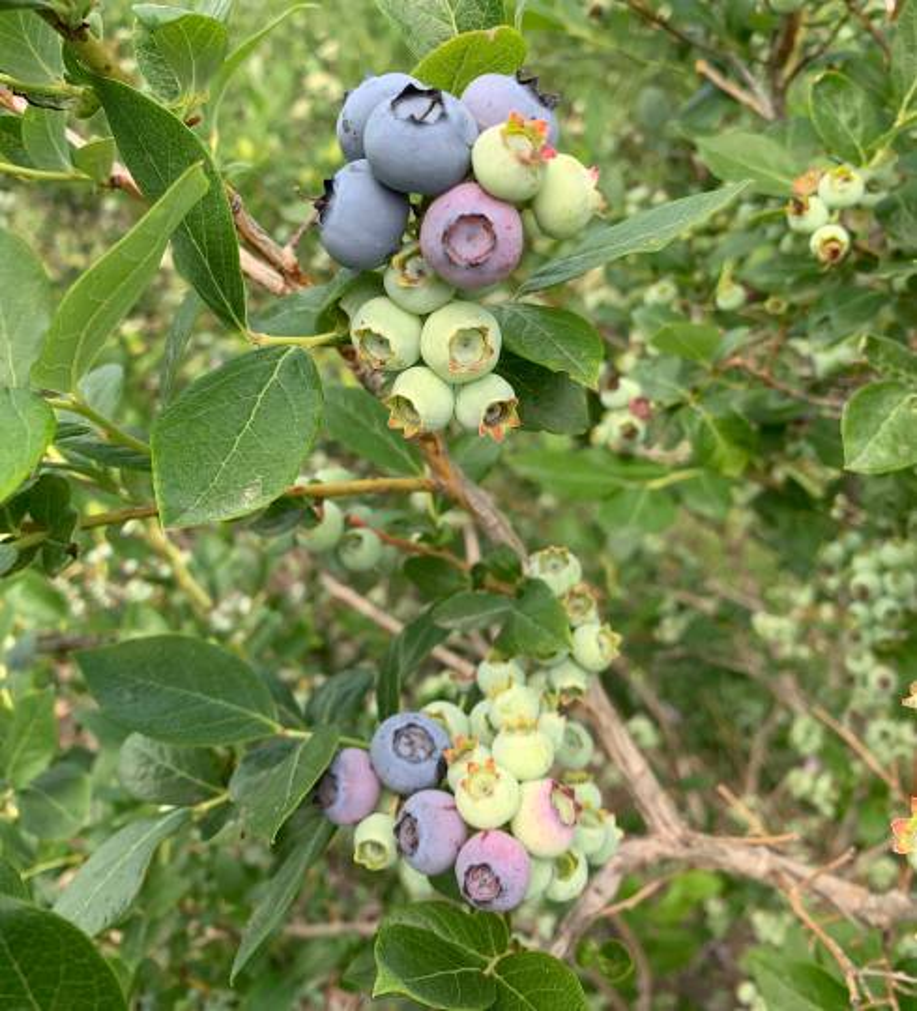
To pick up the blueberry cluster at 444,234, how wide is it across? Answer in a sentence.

My estimate is 1.5 inches.

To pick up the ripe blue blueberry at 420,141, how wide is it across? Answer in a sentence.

My estimate is 0.6 inches.

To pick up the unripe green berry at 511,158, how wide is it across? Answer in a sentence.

My estimate is 0.4 inches.

